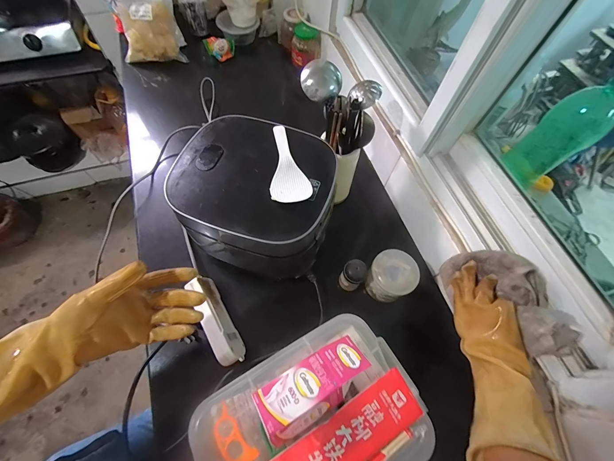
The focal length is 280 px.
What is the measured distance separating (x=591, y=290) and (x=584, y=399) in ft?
0.496

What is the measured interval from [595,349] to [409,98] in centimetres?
53.5

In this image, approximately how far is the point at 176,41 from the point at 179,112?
230 mm

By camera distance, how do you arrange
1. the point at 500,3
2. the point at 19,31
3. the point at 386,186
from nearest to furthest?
the point at 500,3, the point at 386,186, the point at 19,31

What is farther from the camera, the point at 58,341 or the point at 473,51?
the point at 473,51

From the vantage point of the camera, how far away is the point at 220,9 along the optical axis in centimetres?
102.5

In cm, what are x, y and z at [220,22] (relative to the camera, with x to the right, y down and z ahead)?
(-30.7, -73.7, 99.4)

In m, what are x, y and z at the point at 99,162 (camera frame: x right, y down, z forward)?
(-1.257, -0.415, 1.700)

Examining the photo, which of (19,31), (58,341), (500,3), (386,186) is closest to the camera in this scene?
(58,341)

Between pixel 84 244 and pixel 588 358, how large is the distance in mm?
2108

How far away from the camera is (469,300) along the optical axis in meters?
0.455

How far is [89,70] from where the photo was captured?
124.4 centimetres

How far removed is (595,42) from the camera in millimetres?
1554

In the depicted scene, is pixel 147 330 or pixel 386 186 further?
pixel 386 186

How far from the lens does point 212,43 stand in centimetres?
93.0

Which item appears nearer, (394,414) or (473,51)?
(394,414)

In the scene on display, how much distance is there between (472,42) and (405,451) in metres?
0.547

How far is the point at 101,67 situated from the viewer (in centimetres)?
126.5

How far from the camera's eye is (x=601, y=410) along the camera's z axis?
0.366 m

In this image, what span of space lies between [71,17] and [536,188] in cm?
173.3

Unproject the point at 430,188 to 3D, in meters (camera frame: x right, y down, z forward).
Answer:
(0.252, -0.087, 0.574)

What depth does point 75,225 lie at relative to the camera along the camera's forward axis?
5.300ft

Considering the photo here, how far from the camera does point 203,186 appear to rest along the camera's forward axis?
0.469 metres
